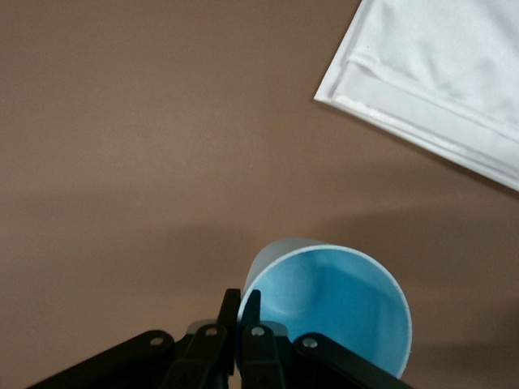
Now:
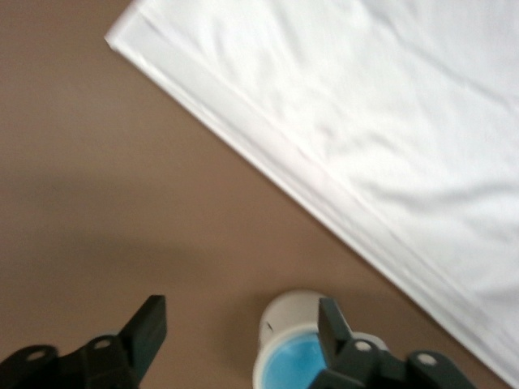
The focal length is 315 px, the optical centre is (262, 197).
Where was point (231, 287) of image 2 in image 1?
[488, 302]
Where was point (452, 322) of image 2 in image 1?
out of view
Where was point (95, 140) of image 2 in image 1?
[323, 194]
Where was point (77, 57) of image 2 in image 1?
[289, 119]
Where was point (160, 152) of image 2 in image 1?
[391, 190]
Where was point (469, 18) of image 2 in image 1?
out of view
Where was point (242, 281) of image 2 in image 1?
[499, 295]
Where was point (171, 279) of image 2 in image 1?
[425, 307]
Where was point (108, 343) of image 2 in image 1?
on the gripper
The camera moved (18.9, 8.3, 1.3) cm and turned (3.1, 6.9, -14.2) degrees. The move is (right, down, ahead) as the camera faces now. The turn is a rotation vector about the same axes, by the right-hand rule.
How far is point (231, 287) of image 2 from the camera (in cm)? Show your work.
In image 1: (488, 302)
Lens distortion: small
Without the rotation = (488, 302) rotated by (-3.1, -6.9, 14.2) degrees = (407, 359)
Shift in x = 407 − 231 = 176 px
Pixels from centre = 407 − 262 = 145 px
Depth = (focal length × move right − pixels from centre × move ahead) ÷ shift = (315 × 18.9 − 145 × 1.3) ÷ 176 = (5953.5 − 188.5) ÷ 176 = 5765 ÷ 176 = 32.8 cm
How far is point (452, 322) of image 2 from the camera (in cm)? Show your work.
In image 1: out of view, so can't triangulate
Estimated depth ≈ 31.9 cm
